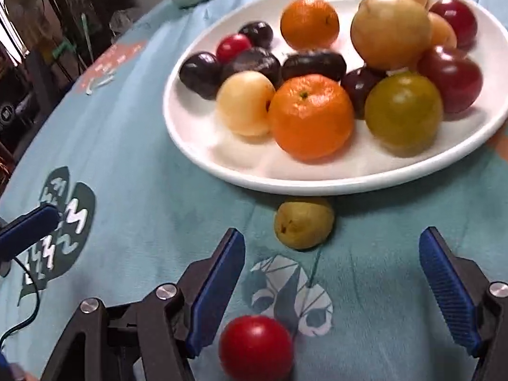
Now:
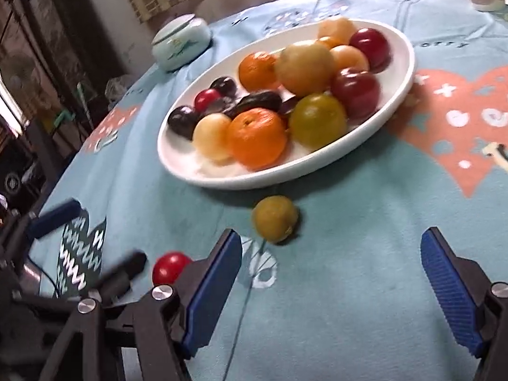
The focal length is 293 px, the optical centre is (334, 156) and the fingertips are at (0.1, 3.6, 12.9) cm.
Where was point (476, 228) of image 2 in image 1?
out of view
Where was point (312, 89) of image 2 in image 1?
[395, 63]
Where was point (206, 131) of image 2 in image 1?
[238, 94]
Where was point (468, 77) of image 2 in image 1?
out of view
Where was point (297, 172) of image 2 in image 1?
[381, 186]
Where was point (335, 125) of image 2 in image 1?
[431, 122]
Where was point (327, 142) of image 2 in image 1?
[419, 144]
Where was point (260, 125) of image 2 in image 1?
[324, 102]
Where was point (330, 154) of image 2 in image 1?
[431, 166]
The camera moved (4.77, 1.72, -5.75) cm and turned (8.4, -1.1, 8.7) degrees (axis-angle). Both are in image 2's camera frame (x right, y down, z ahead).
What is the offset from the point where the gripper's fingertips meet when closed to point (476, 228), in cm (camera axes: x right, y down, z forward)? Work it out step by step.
Match in image 1: out of view, so can't triangulate
Depth ≈ 14.1 cm
Right of the camera ≈ 7.7 cm
Down from the camera ≈ 3.9 cm
From the fingertips = (right, down, depth) - fingertips = (7.7, 3.9, 14.1) - (0.1, 3.6, 12.9) = (7.6, 0.3, 1.2) cm
Between the fingers? no
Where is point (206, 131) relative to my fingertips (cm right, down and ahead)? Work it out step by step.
Match in image 1: (238, 94)
Lens distortion: too large to triangulate
Depth ≈ 21.7 cm
Right of the camera ≈ -10.2 cm
Down from the camera ≈ -2.0 cm
From the fingertips = (right, down, depth) - fingertips = (-10.2, -2.0, 21.7) - (0.1, 3.6, 12.9) = (-10.3, -5.6, 8.8) cm
Between the fingers? no
